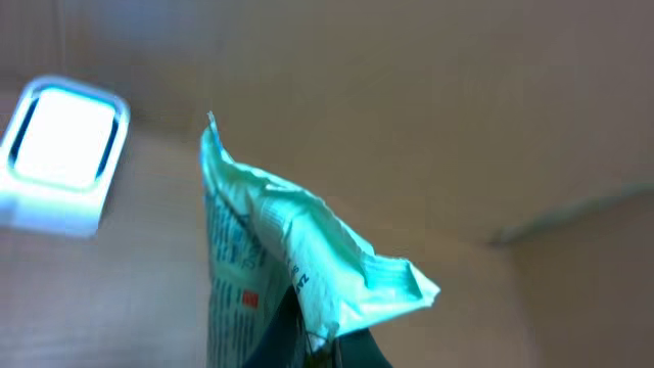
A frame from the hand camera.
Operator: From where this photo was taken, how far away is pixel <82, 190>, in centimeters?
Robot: Approx. 31.3 centimeters
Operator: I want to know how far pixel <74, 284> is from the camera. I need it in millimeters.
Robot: Approx. 325 millimeters
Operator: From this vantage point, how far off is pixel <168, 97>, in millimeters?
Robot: Approx. 418 millimeters
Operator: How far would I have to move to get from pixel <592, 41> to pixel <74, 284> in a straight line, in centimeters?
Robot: Approx. 57.8 centimeters
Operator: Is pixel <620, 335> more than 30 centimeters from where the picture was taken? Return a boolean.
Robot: True
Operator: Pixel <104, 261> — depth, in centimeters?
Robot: Approx. 34.7 centimeters
